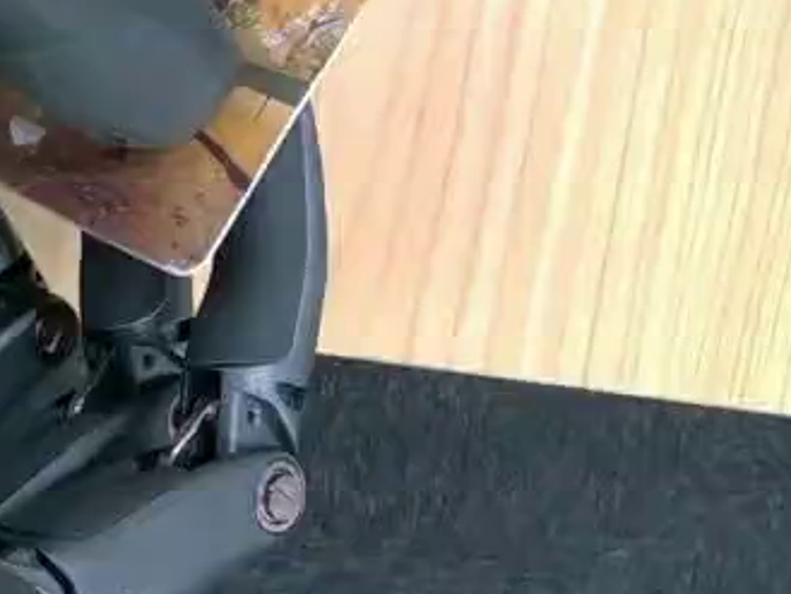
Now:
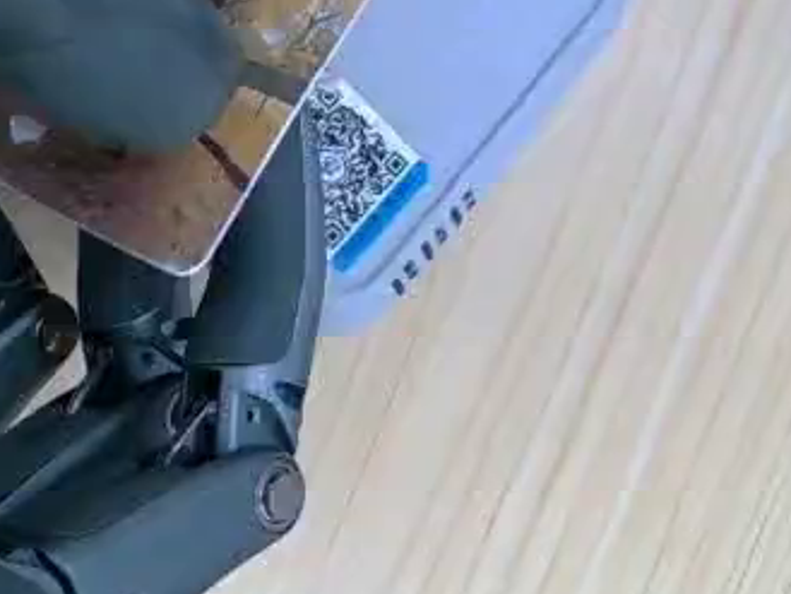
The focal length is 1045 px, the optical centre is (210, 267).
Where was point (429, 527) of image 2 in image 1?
[401, 113]
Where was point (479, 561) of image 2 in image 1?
[457, 141]
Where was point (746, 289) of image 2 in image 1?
out of view
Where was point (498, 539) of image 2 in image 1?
[471, 116]
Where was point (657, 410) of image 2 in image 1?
out of view
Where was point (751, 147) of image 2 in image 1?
out of view
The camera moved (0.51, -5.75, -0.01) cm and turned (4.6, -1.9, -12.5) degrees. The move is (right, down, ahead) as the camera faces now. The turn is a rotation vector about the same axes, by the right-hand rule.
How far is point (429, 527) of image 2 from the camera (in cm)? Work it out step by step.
Same point in image 1: (401, 113)
Lens distortion: small
With the camera's turn undone = (401, 113) rotated by (-4.6, 1.9, 12.5) degrees = (455, 245)
Shift in y = 245 - 527 = -282 px
Pixels from centre = 245 - 267 = -22 px
Depth = (focal length * move down - pixels from centre * move ahead) / shift = (1045 * (-5.75) - (-22) * (-0.01)) / (-282) = (-6008.75 - 0.22) / (-282) = -6008.97 / (-282) = 21.3 cm
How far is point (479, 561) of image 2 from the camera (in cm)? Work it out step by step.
Same point in image 1: (457, 141)
Lens distortion: small
With the camera's turn undone = (457, 141) rotated by (-4.6, 1.9, 12.5) degrees = (505, 284)
Shift in y = 284 - 561 = -277 px
Pixels from centre = 284 - 267 = 17 px
Depth = (focal length * move down - pixels from centre * move ahead) / shift = (1045 * (-5.75) - 17 * (-0.01)) / (-277) = (-6008.75 - (-0.17)) / (-277) = -6008.58 / (-277) = 21.7 cm
